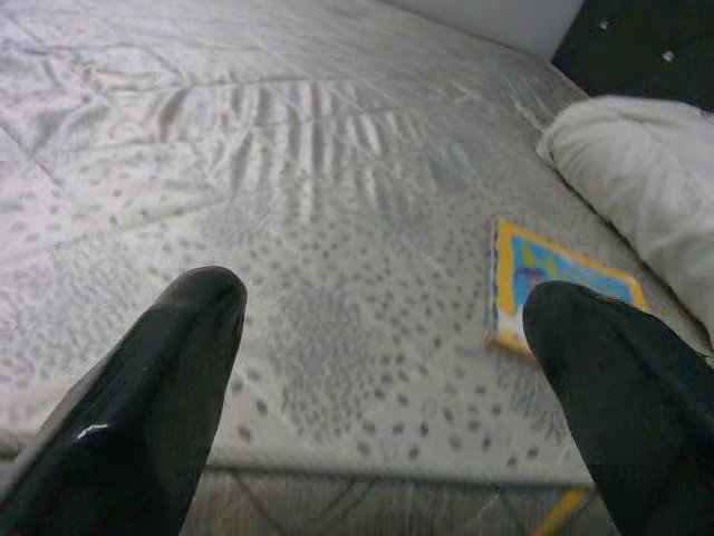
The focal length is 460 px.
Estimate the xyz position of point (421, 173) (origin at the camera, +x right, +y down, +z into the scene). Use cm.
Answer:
(7.0, -11.1, 54.5)

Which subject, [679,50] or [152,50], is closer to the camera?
[152,50]

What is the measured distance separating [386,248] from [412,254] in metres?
0.025

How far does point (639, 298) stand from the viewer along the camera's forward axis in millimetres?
472

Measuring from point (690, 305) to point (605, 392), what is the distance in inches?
20.70

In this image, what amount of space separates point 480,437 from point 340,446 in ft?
0.308

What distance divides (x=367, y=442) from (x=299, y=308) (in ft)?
0.339

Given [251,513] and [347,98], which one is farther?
[347,98]

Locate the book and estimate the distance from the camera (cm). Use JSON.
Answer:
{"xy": [538, 258], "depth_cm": 47.0}

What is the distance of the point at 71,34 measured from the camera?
52.5cm

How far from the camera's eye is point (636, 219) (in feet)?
1.855

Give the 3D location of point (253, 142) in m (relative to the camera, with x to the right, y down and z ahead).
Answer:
(-0.113, -0.128, 0.471)

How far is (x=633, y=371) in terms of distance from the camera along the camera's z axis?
0.069 m

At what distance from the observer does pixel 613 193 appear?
606mm

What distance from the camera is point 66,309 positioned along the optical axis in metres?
0.259

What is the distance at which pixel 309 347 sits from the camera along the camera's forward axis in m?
0.295

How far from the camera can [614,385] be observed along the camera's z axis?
74mm
